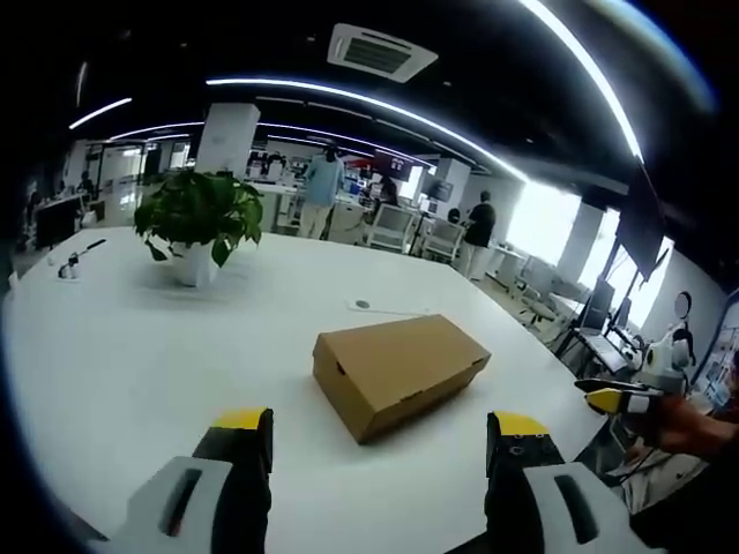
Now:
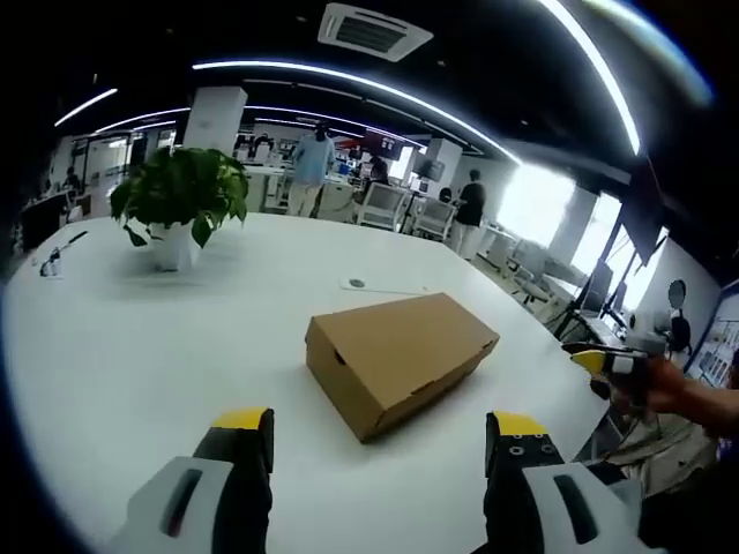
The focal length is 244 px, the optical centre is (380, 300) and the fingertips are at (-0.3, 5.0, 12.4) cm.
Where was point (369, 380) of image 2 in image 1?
[365, 387]
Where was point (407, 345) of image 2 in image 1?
[401, 360]
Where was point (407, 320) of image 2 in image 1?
[403, 338]
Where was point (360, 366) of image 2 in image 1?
[359, 376]
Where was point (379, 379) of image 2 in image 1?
[374, 387]
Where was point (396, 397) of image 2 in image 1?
[387, 403]
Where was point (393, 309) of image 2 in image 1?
[393, 329]
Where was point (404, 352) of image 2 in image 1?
[398, 366]
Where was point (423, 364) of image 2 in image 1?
[414, 376]
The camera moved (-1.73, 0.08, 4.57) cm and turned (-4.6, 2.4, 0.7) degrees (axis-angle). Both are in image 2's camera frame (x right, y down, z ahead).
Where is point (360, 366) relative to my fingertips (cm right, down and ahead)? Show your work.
Same point in image 1: (359, 376)
Lens distortion: too large to triangulate
Depth by eye ≈ 26.2 cm
Right of the camera = (x − centre x) × depth / focal length = (360 − 380) × 26.2 / 244 = -2.1 cm
Down from the camera = (y − centre y) × depth / focal length = (366 − 300) × 26.2 / 244 = 7.1 cm
Offset = (right, down, depth) − fingertips = (-2.1, 7.1, 26.2) − (-0.3, 5.0, 12.4) = (-1.8, 2.1, 13.8) cm
Between the fingers? no
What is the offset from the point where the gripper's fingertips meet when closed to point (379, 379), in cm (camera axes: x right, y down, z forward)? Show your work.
Same point in image 1: (374, 387)
Lens distortion: small
Corrected for the turn = (374, 387) rotated by (4.6, -2.4, -0.7) degrees = (365, 366)
Disparity in x = 365 − 379 = -14 px
Pixels from centre = 365 − 380 = -15 px
Depth = (focal length × move right − pixels from centre × move ahead) / disparity = (244 × (-1.73) − (-15) × 4.57) / (-14) = (-422.12 − (-68.55)) / (-14) = -353.57 / (-14) = 25.3 cm
Right of the camera ≈ -0.1 cm
Down from the camera ≈ 8.4 cm
Offset = (right, down, depth) − fingertips = (-0.1, 8.4, 25.3) − (-0.3, 5.0, 12.4) = (0.2, 3.4, 12.9) cm
Between the fingers? no
